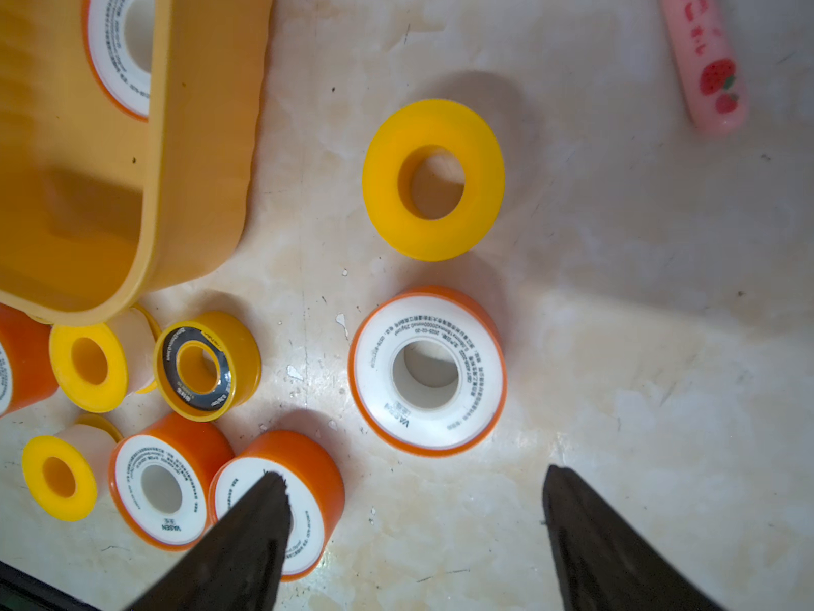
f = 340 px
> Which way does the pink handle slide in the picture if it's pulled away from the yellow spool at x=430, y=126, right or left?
right
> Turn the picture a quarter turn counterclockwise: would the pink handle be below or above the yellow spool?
above
